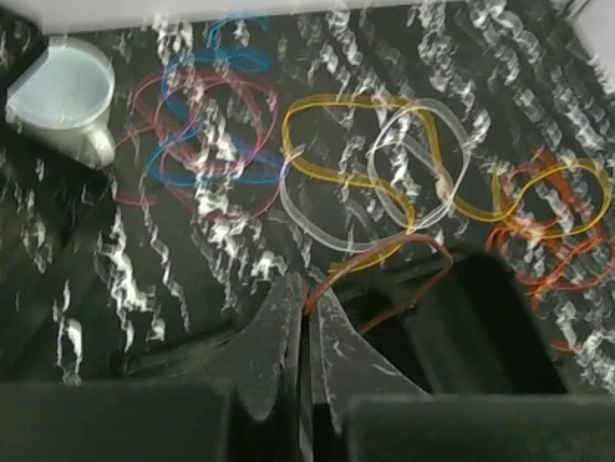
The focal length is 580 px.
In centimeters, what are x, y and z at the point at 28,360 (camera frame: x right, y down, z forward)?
(-22.9, 10.7, 47.6)

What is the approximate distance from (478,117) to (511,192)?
0.357 feet

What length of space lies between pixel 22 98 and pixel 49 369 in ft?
0.736

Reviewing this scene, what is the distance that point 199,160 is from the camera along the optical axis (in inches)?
23.44

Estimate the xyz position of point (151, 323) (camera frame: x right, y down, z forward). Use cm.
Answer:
(-13.8, 8.2, 51.3)

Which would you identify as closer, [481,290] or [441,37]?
[481,290]

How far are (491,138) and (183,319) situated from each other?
0.436 meters

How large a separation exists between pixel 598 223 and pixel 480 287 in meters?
0.225

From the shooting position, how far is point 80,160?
18.65 inches

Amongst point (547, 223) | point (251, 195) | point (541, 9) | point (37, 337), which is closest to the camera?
point (37, 337)

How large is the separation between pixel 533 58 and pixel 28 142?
65.5 cm

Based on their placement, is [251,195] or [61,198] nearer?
[61,198]

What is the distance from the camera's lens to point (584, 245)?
2.205 feet

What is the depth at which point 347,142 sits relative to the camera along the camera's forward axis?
0.651 meters

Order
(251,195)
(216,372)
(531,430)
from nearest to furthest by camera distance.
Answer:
(531,430) → (216,372) → (251,195)

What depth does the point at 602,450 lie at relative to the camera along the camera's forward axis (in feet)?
0.107

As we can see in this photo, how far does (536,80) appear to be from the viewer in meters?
0.776

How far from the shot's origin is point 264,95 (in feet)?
2.139

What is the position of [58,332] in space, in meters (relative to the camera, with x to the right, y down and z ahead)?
(-0.212, 0.086, 0.491)

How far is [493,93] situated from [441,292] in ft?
1.002

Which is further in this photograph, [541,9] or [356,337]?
[541,9]

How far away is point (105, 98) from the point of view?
49.4 cm

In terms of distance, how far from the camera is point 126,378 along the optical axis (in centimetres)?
44.5
